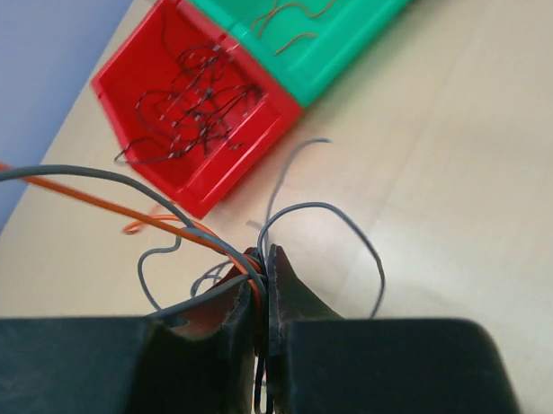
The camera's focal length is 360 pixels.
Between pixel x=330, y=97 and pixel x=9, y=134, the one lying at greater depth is pixel x=9, y=134.
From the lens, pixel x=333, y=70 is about 26 cm away.
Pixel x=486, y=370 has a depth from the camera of 3 cm.
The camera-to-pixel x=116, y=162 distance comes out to 42 cm.
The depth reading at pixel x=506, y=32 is 23 cm.
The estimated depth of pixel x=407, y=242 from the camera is 22 cm.
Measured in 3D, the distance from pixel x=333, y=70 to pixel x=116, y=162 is 28 cm.
